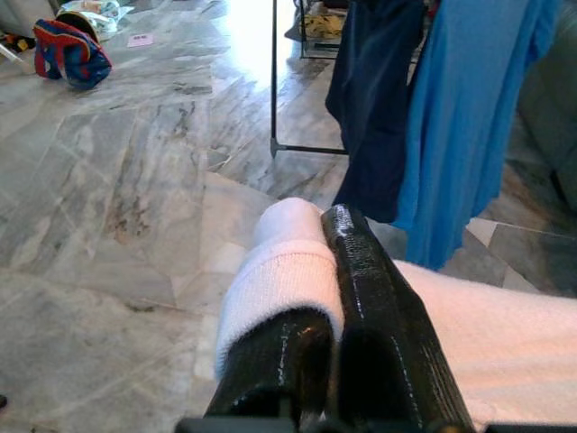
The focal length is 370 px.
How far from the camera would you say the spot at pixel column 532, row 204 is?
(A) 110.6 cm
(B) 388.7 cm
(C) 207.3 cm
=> A
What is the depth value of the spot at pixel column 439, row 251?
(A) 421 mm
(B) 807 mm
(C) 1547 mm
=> B
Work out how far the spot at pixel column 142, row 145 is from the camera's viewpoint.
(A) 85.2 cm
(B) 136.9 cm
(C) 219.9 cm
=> B
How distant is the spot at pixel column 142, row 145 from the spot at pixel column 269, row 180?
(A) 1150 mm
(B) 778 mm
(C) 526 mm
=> C
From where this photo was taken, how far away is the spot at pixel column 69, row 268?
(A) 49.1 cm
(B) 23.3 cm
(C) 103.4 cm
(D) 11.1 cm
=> C
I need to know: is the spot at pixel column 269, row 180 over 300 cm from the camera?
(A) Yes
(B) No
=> B
